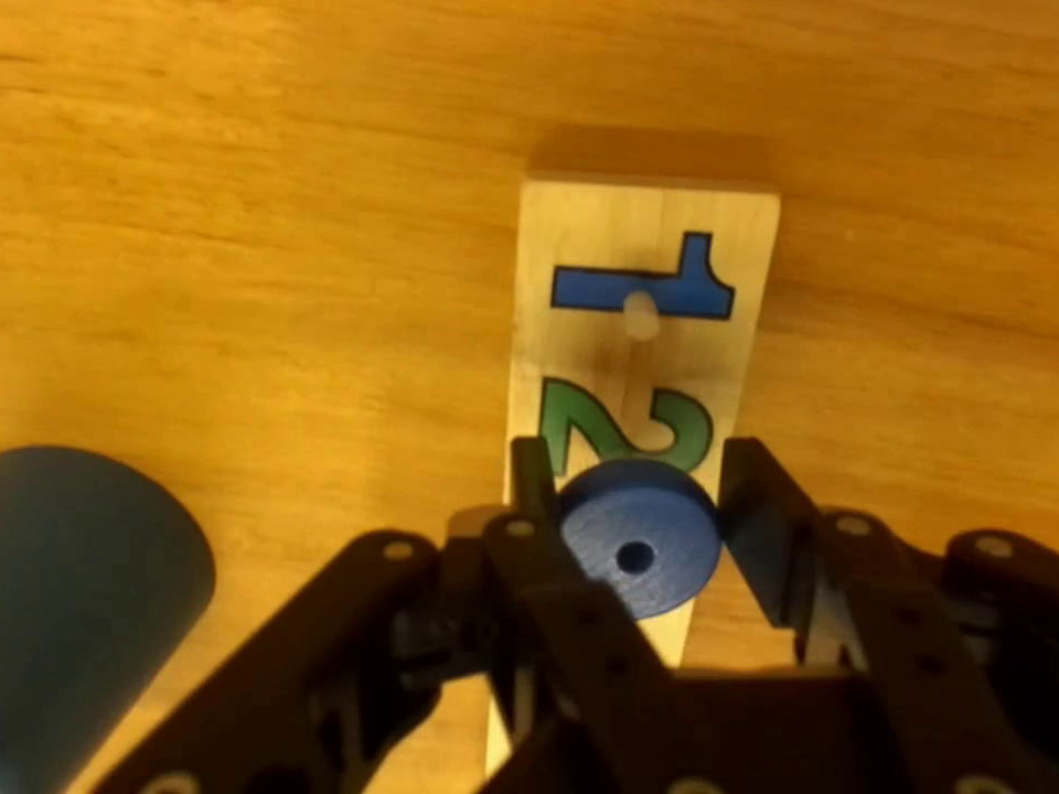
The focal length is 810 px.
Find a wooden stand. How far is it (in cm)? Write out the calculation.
Position in the image: (644, 255)
Endpoints: (514, 328), (751, 342)
Size in pixels = √((751 - 514)² + (342 - 328)²) = 237 px
Actual size ≈ 5.3 cm
Depth = focal length · actual size / size in pixels = 810 · 5.3 / 237 = 18.1 cm
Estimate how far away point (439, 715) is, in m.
0.27
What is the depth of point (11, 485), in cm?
21.4
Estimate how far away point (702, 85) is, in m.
0.17
